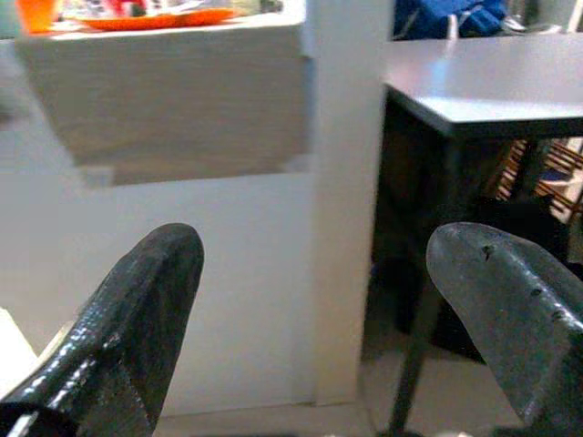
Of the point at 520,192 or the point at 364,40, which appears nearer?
the point at 364,40

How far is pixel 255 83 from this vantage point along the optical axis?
0.430 m

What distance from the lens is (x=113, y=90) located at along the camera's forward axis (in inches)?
16.66

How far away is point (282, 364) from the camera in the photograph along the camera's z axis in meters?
0.781

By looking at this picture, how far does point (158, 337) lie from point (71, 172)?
0.497m

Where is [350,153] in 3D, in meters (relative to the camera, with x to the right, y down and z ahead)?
(0.079, -0.083, 0.495)

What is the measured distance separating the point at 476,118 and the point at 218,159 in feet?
1.024

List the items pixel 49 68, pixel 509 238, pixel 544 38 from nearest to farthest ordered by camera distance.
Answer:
pixel 509 238, pixel 49 68, pixel 544 38

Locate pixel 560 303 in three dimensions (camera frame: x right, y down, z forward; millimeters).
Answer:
(46, 15, 62)

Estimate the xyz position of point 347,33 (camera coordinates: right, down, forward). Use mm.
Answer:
(63, -205, 412)

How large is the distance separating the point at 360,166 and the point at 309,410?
0.555 metres

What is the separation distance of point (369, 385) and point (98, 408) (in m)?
0.855

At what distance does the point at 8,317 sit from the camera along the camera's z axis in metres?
0.632

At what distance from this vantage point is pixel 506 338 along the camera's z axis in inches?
2.93

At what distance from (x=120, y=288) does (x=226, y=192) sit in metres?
0.456

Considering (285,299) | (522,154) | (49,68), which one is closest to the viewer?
(49,68)

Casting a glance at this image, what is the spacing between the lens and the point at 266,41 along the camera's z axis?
408 mm

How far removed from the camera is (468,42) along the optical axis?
85.8 cm

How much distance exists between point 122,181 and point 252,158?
0.586ft

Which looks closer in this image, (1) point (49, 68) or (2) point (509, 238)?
(2) point (509, 238)

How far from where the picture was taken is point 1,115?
43.8 centimetres

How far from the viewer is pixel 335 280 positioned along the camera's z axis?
0.630 m

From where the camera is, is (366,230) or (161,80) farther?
(366,230)
